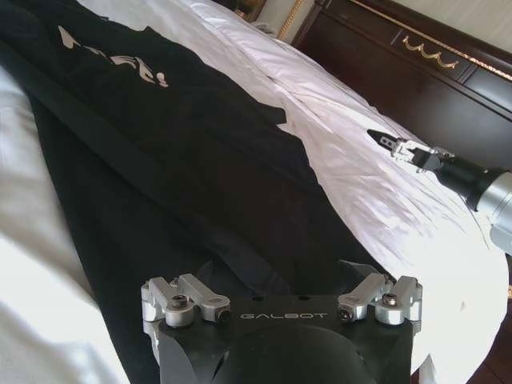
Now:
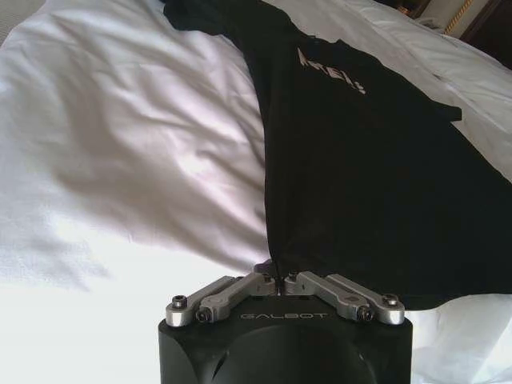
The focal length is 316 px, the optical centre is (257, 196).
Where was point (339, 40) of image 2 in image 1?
[148, 28]
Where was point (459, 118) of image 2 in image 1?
[284, 121]
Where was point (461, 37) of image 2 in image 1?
[292, 41]
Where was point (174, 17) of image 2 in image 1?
out of view
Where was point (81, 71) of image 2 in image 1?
out of view
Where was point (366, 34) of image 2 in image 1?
[191, 27]
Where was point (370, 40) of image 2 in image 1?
[195, 34]
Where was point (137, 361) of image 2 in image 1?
out of view
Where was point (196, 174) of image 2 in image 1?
out of view
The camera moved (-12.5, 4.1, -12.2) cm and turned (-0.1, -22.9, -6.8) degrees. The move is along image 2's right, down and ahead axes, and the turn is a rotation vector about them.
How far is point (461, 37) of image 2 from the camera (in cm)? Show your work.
Match in image 1: (292, 41)
Lens distortion: small
Corrected for the turn = (292, 41) rotated by (0.1, 22.9, 6.8) degrees = (456, 31)
Disparity in y = 31 - 37 = -6 px, too small to triangulate
Estimated depth ≈ 215.2 cm
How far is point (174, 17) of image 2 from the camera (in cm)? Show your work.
Match in image 1: out of view, so can't triangulate
Estimated depth ≈ 47.4 cm
